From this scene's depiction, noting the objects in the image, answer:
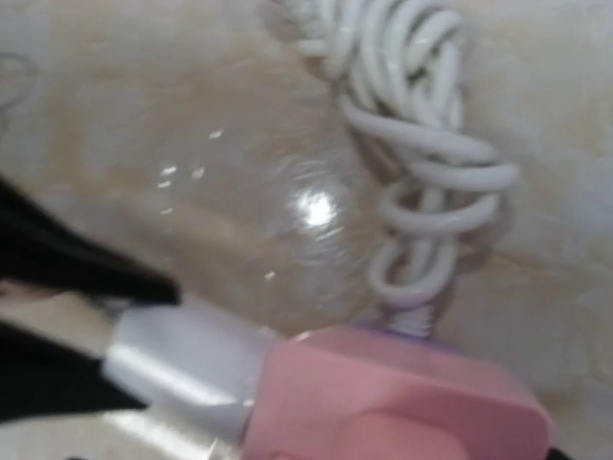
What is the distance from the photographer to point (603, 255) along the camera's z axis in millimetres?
180

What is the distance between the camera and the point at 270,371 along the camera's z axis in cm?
9.8

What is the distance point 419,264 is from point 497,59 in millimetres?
107

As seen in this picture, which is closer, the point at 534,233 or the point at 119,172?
the point at 534,233

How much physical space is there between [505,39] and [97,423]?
25.2 cm

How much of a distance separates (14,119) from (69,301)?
10.8 cm

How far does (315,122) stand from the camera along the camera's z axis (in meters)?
0.210

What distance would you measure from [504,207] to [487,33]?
0.270 feet

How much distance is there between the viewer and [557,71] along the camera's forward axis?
0.649 ft

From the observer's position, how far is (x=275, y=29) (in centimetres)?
22.3

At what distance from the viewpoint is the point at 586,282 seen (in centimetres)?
17.9

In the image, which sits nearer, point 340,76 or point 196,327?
point 196,327

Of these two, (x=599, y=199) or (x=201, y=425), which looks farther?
(x=599, y=199)

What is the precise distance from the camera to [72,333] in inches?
8.25

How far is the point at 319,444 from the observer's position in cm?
9.6

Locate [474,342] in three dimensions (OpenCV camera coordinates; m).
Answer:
(0.068, 0.044, 0.182)

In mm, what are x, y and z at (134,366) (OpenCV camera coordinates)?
(-43, 35, 118)

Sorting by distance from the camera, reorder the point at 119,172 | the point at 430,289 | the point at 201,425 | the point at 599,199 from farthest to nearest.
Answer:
the point at 119,172 > the point at 599,199 > the point at 430,289 > the point at 201,425

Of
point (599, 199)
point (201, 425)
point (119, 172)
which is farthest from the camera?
point (119, 172)

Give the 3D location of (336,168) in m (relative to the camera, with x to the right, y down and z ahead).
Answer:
(0.015, -0.026, 0.205)

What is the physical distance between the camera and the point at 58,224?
110mm

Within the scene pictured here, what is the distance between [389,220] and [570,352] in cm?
9.1

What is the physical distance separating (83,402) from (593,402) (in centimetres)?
18.1
